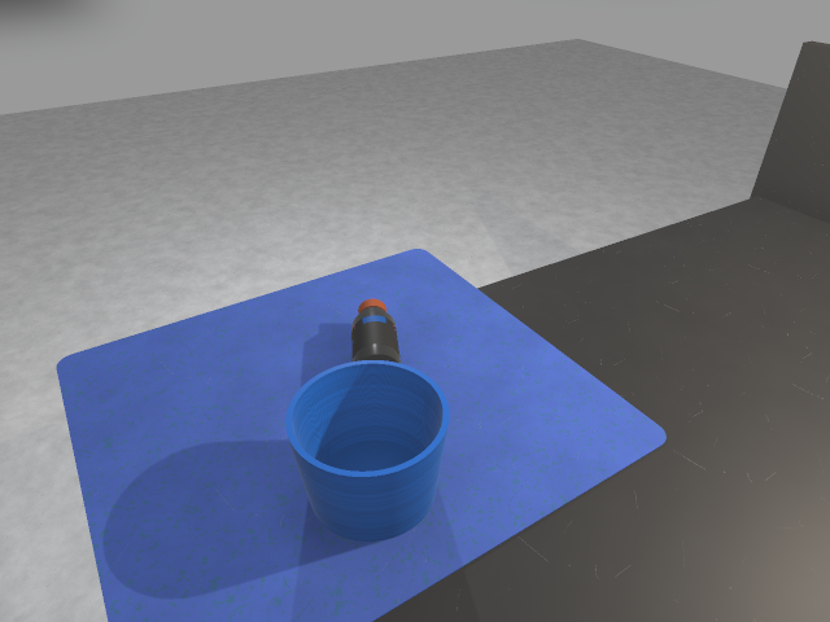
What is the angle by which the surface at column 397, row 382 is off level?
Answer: 85 degrees
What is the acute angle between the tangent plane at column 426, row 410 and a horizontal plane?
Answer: 84 degrees
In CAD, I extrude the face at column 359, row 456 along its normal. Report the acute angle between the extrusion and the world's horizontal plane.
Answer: 90 degrees
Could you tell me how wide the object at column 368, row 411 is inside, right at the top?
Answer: 10.8 centimetres
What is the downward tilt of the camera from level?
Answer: 35 degrees
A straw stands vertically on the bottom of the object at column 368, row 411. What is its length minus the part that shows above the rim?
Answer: 7.8 centimetres
